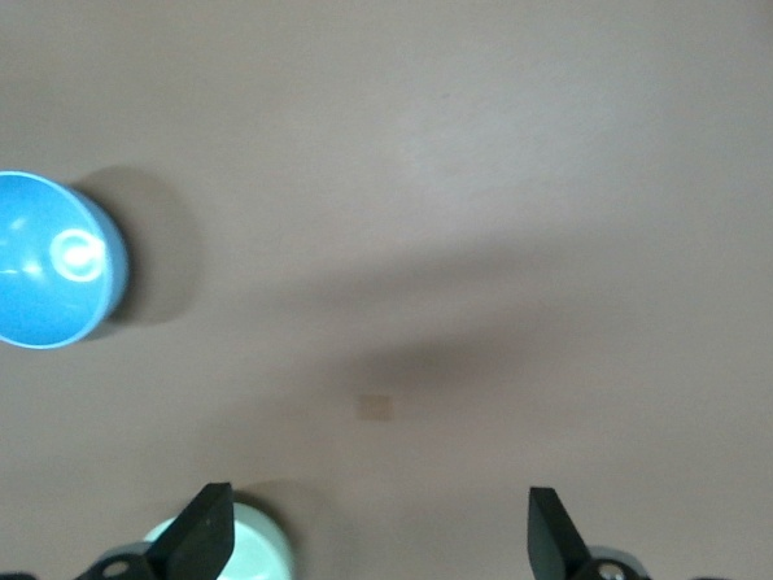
the move, not forward, that aims the claw at the blue bowl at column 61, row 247? Round it.
0.28 metres left, then 0.09 metres up
How far ahead along the tool axis is the blue bowl from the TCP? Round it.
0.26 metres
